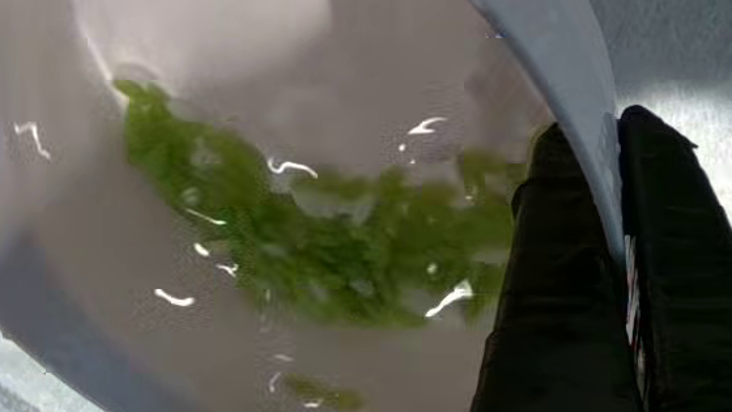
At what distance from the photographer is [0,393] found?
0.403 m

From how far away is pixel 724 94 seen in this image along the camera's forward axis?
191 millimetres

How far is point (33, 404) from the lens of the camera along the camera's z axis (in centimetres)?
39.8

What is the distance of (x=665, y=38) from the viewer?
0.623 ft

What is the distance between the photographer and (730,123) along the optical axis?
7.64 inches
